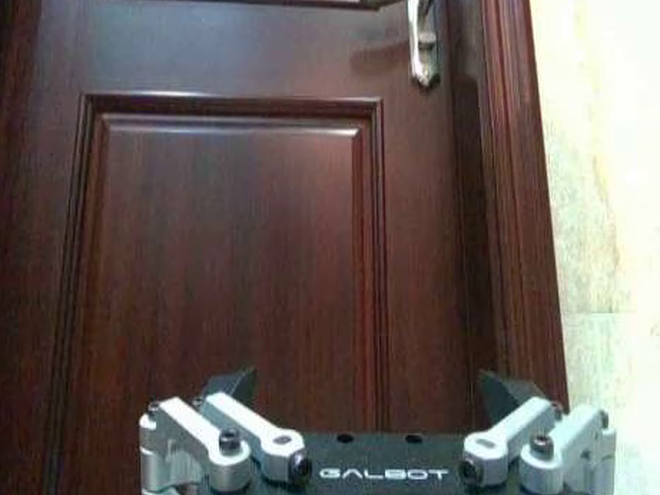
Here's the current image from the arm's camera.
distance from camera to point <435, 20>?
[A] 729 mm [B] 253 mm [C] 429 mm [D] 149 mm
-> A
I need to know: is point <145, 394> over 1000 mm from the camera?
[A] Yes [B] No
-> B
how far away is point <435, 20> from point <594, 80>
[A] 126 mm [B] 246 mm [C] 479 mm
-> B
